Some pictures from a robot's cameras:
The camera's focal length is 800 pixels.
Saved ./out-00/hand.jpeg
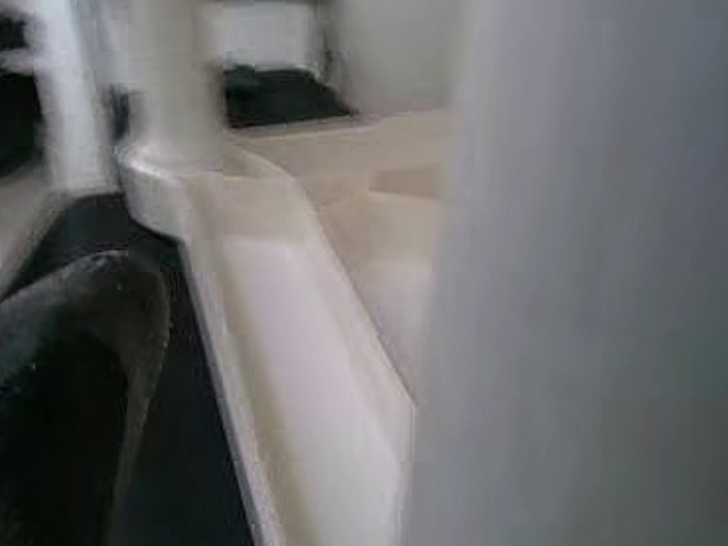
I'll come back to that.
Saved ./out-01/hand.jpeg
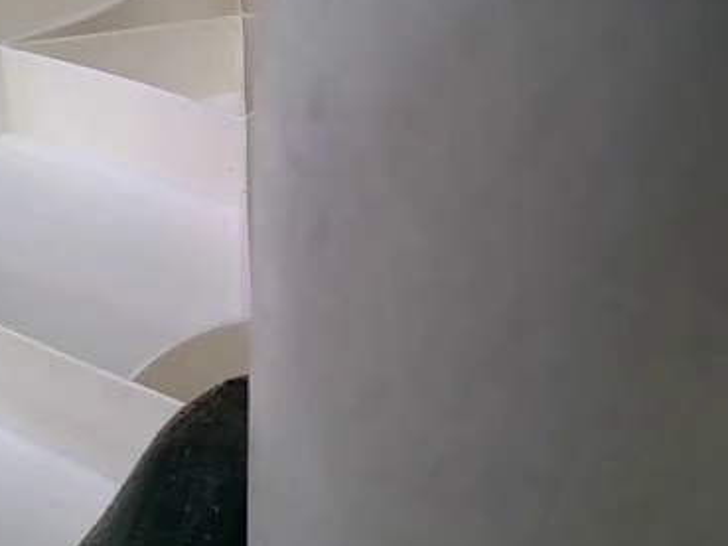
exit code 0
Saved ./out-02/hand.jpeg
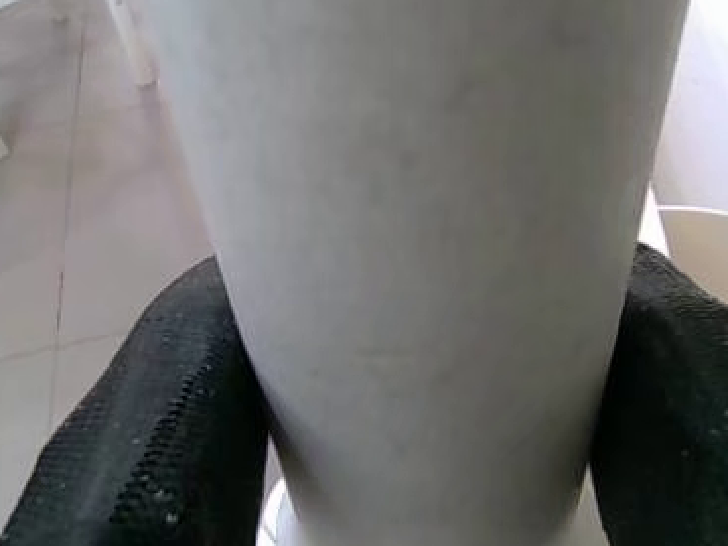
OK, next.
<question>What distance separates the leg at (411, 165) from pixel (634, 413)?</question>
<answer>4 centimetres.</answer>
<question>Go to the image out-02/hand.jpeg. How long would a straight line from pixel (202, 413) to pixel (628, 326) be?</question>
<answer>4 centimetres.</answer>
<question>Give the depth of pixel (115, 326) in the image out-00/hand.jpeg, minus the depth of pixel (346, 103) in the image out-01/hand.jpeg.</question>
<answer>3 centimetres.</answer>
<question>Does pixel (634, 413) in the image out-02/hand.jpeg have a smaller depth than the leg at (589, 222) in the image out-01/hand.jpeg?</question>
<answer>No.</answer>
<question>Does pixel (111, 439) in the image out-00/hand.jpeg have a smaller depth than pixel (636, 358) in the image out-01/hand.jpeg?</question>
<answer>No.</answer>
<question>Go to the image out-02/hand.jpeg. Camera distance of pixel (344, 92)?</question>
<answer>5 centimetres.</answer>
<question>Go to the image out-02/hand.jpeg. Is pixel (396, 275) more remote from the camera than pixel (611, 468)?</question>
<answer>No.</answer>
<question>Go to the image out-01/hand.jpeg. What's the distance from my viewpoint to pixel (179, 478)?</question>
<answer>7 centimetres.</answer>
